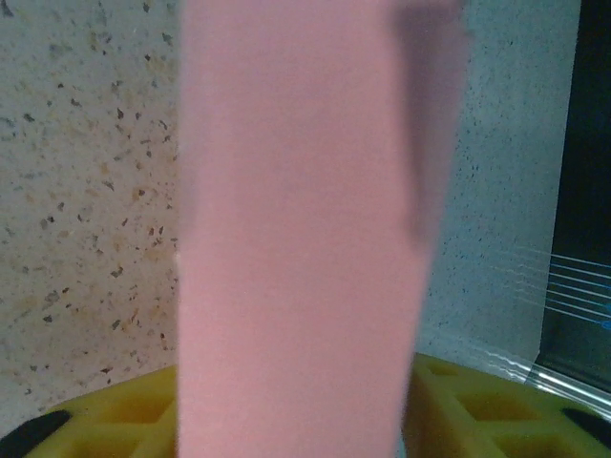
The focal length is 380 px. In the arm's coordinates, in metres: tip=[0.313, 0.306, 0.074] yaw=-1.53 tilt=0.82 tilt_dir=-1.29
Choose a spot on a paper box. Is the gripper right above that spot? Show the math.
Paper box: pixel (296, 239)
Spot straight below the gripper: (189, 296)
Gap right in the picture ~ -0.023 m, ignoring height (the point only appears right of the landing spot because of the viewpoint)
Gap up in the picture ~ 0.044 m
Picture right, in the arm's axes = (cos(yaw), sin(yaw)) = (cos(-1.53), sin(-1.53)) = (0.041, -0.999)
Picture up, in the arm's axes = (-sin(yaw), cos(yaw)) = (0.999, 0.041)
Move = gap right * picture right + gap up * picture up = -0.023 * (0.041, -0.999) + 0.044 * (0.999, 0.041) = (0.043, 0.025) m
New position = tip + move = (0.313, 0.306) + (0.043, 0.025) = (0.356, 0.331) m
Distance to move = sqrt(0.043**2 + 0.025**2) = 0.050 m
Lined up (within 0.02 m)? 0.050 >= 0.02, so no
